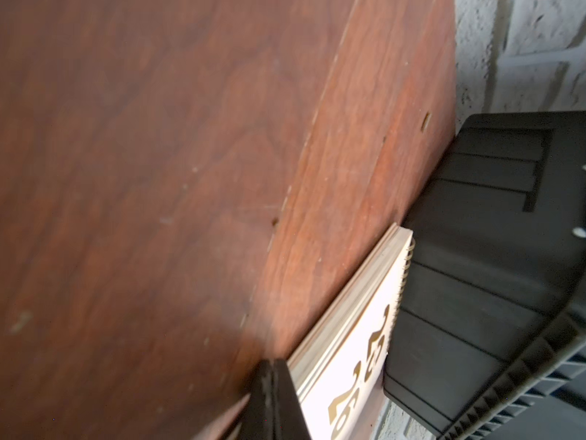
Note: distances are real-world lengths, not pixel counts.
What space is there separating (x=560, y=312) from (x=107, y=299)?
8.11 inches

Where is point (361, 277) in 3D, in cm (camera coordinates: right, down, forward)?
(3.7, 3.0, 13.9)

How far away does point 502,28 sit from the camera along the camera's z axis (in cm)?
19.1

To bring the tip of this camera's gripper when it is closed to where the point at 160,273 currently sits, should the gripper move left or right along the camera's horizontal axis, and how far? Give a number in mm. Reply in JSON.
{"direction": "left", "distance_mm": 21}

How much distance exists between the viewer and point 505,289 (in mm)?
161

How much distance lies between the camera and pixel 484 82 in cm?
23.8

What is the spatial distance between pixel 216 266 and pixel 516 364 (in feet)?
0.730

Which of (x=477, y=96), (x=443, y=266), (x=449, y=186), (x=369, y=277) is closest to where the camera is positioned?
(x=369, y=277)

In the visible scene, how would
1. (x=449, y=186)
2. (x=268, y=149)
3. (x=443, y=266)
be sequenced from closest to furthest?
(x=268, y=149), (x=443, y=266), (x=449, y=186)

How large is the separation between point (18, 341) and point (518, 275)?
0.700 feet

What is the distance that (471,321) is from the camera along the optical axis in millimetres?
192

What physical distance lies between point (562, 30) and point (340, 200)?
0.213 m

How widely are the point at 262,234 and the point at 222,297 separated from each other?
2.0 centimetres

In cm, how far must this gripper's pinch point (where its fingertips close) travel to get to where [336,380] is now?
4.7

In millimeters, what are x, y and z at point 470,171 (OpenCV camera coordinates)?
(149, -38, 220)

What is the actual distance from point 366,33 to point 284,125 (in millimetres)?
48

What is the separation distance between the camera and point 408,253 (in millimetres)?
187

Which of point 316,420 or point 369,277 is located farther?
point 369,277

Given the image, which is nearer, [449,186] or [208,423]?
[208,423]

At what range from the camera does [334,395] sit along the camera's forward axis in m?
0.128

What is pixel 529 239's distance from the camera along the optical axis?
0.162 m

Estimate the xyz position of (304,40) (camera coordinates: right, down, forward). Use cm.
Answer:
(0.3, -4.3, 6.4)

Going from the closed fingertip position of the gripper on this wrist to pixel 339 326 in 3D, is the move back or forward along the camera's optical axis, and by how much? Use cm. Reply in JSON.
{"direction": "forward", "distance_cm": 2.2}

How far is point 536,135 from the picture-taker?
22.7 centimetres

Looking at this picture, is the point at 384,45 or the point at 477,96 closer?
the point at 384,45

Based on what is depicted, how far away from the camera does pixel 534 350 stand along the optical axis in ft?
0.537

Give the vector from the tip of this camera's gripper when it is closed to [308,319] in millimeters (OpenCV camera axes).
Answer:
(14, -9, 17)
